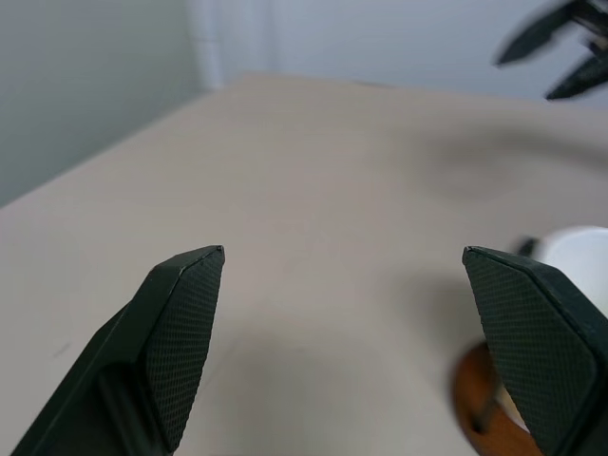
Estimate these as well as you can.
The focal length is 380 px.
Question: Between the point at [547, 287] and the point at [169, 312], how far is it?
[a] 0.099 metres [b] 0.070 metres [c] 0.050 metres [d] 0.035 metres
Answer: [b]

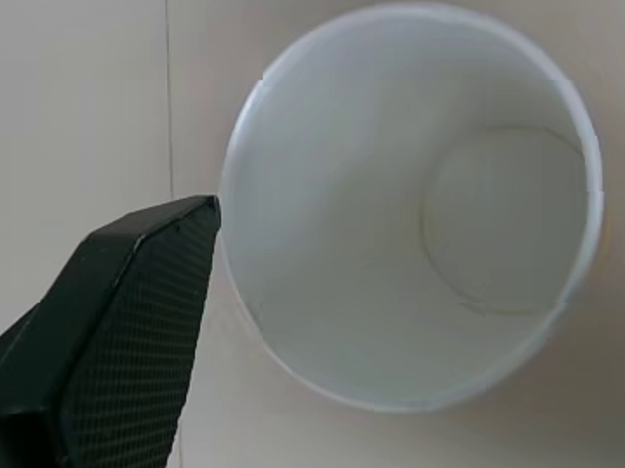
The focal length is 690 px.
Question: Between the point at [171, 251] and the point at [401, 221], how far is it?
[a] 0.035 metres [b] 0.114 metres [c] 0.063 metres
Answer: [b]

